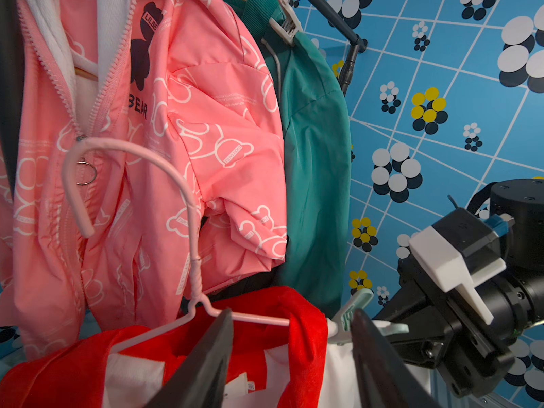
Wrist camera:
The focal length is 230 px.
What's the distance to pixel (x=358, y=325) from the camera position? Tell me briefly.
Looks like 86 millimetres.

Please identify which of pixel (x=86, y=276) and pixel (x=394, y=184) is nearest the camera. Tell me briefly.
Pixel (x=86, y=276) sits closer.

What distance is pixel (x=510, y=139) from the camera at? Tell me briefly.
Looks like 441 millimetres.

If I drew a straight line from pixel (x=86, y=276) to pixel (x=358, y=325), how long would it be? Tell me briefly.
I get 294 millimetres.

